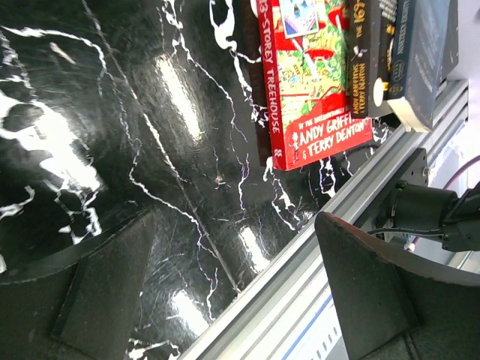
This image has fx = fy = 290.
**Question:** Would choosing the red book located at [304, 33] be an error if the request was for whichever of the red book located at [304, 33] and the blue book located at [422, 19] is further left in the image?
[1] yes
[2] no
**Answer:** 2

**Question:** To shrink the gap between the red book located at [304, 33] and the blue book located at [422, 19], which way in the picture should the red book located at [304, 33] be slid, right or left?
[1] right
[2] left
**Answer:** 1

